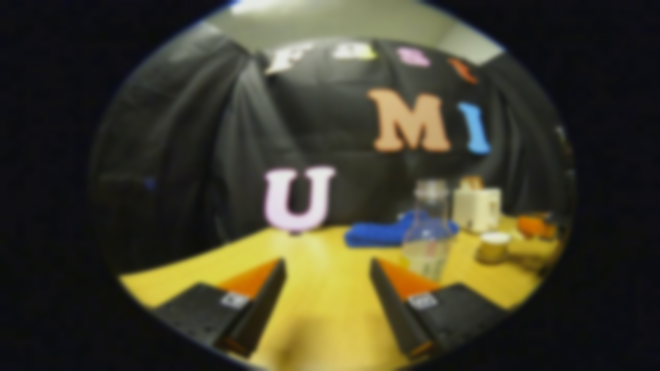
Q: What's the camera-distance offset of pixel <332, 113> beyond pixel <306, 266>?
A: Approximately 33.9 centimetres
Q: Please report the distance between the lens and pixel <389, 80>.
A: Approximately 60.0 centimetres
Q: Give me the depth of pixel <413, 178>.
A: Approximately 58.5 centimetres
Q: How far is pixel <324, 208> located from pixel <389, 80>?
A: Approximately 73.3 centimetres
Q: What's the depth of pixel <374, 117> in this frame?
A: Approximately 61.8 centimetres
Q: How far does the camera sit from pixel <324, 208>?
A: Approximately 59.9 centimetres
